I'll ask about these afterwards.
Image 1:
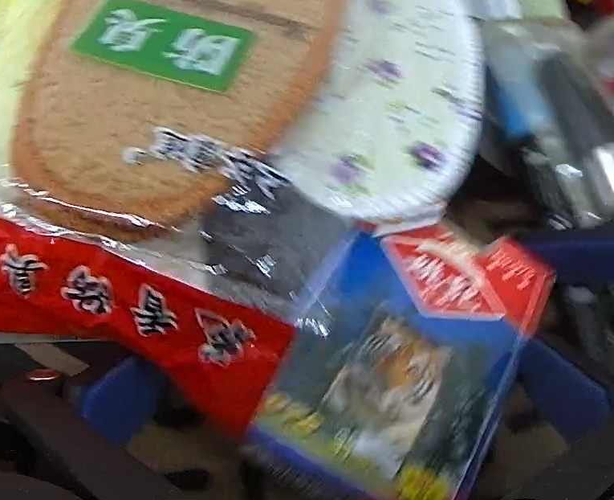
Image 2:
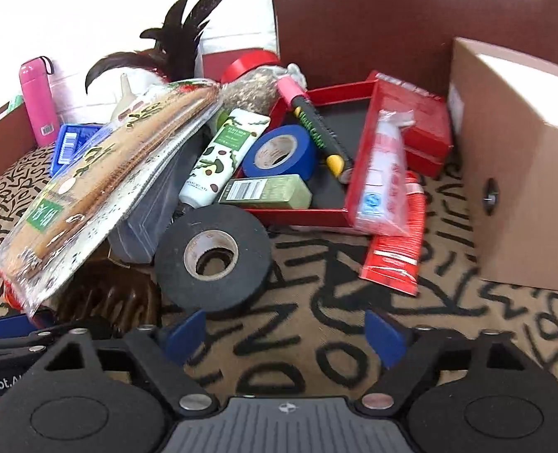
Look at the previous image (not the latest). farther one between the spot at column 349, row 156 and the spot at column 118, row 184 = The spot at column 349, row 156.
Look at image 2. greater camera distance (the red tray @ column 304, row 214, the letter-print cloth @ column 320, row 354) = The red tray.
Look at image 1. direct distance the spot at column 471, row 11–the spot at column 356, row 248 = 17 cm.
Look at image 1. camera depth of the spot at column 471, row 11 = 24 cm.
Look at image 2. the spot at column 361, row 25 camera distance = 31 cm.
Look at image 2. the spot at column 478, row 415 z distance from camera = 4 cm.
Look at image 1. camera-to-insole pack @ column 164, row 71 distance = 13 cm.
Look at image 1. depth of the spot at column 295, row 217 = 13 cm.
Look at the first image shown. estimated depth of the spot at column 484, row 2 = 25 cm.
